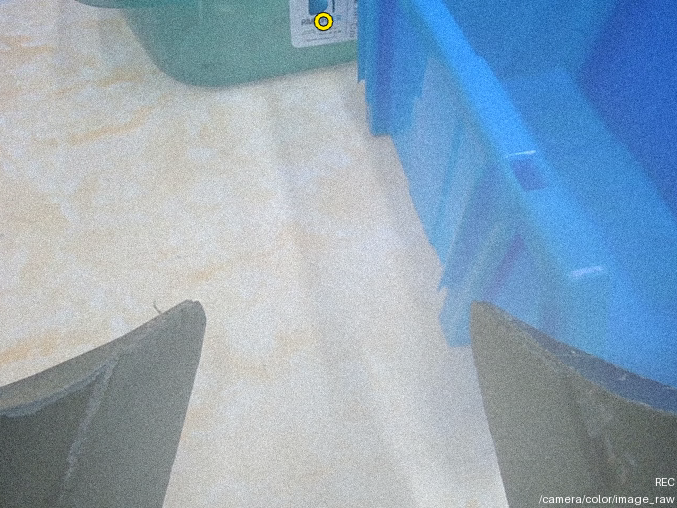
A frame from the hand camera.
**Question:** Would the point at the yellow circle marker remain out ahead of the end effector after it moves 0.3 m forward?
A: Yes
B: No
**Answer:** B

